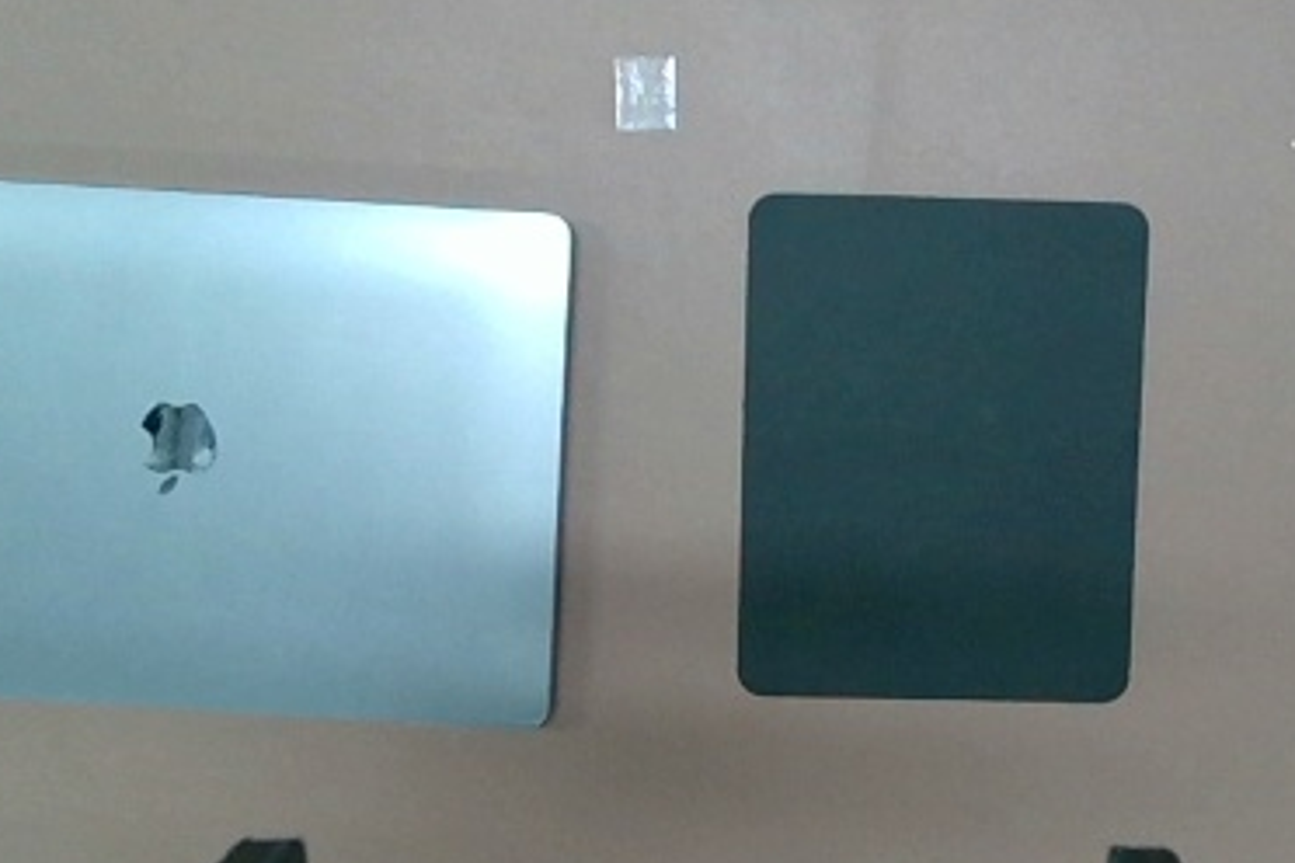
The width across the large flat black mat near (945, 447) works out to 0.162 meters.
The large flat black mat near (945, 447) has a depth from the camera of 0.556 meters.
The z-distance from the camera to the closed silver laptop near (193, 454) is 0.544 meters.
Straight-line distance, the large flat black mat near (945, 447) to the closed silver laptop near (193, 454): 0.305 meters.
